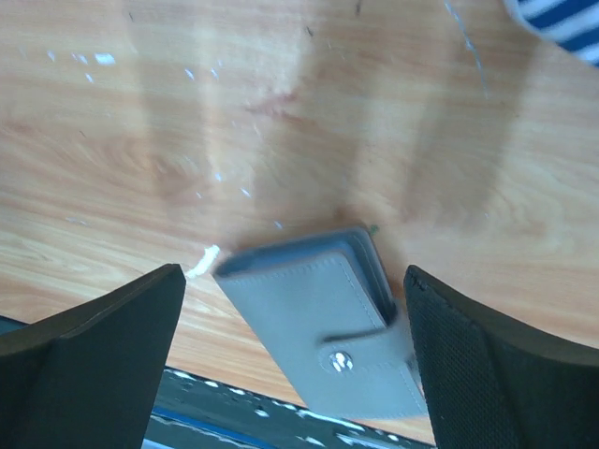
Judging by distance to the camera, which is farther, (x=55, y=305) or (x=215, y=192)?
(x=55, y=305)

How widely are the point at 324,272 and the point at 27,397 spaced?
0.356 feet

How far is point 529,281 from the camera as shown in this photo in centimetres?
16.8

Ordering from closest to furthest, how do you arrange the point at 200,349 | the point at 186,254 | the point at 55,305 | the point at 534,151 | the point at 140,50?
the point at 534,151, the point at 140,50, the point at 186,254, the point at 200,349, the point at 55,305

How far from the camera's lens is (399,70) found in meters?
0.14

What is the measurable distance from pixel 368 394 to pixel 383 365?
0.03 metres

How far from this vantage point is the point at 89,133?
0.620ft

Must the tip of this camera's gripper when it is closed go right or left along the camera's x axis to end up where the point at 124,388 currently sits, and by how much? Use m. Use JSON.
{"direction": "left", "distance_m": 0.042}

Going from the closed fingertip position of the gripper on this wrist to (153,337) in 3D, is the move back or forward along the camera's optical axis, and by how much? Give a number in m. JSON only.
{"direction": "back", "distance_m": 0.027}

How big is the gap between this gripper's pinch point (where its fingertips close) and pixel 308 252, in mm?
21

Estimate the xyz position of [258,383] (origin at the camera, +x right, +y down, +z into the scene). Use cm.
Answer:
(-2.7, 10.7, 27.0)

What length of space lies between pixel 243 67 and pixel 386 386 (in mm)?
154

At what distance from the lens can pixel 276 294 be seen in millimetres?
176

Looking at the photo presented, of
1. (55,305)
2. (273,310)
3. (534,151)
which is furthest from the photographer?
(55,305)

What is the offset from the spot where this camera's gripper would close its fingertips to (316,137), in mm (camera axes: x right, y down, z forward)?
(11, -53, 9)

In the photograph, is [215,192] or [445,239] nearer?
[445,239]

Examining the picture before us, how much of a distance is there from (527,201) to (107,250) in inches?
8.52

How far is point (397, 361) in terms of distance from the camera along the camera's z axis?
17.9 cm

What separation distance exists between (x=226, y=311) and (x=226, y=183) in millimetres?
87

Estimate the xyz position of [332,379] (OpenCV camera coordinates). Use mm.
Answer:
(16, 76, 197)

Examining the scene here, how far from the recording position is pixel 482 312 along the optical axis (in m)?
0.10

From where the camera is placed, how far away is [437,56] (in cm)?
13.0

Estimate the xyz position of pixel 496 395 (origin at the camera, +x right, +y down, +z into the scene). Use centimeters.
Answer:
(3.7, 3.2, 7.5)

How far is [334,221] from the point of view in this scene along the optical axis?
0.586 ft

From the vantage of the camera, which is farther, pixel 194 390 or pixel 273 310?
pixel 194 390

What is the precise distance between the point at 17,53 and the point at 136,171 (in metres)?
0.07

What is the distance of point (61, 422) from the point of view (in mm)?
78
